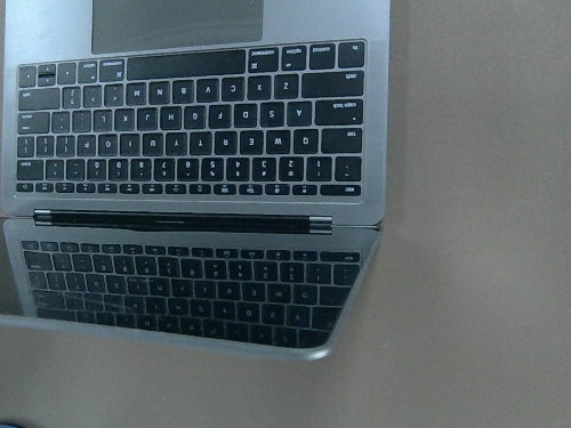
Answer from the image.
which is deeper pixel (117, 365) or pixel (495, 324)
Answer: pixel (117, 365)
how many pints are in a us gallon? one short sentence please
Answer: there are 8 pints in a us gallon.
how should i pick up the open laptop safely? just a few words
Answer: close the lid, then lift by the base
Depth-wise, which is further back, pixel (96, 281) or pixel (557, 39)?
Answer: pixel (557, 39)
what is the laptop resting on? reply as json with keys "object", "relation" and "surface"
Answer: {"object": "laptop", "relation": "on", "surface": "plain brownish-grey surface"}
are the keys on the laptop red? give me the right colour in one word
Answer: black
